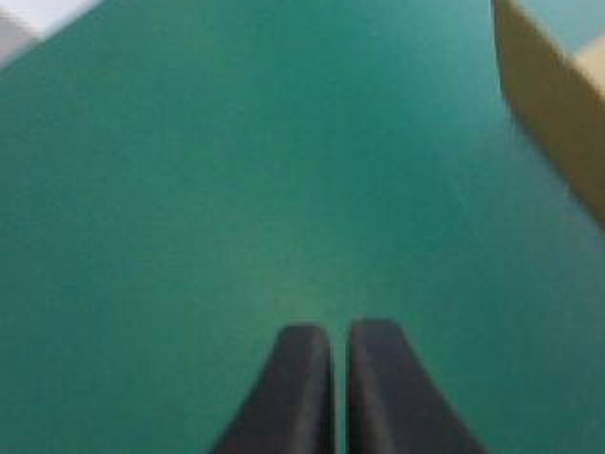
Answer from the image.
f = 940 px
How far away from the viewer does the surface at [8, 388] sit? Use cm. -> Depth: 58.3 centimetres.
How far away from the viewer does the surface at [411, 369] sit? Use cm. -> Depth: 10.4 centimetres.
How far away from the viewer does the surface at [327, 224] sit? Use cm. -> Depth: 50.6 centimetres.
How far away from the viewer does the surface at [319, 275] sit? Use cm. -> Depth: 49.4 centimetres.
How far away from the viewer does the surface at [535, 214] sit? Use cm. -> Depth: 44.3 centimetres.
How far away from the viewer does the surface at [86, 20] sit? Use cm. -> Depth: 70.3 centimetres.
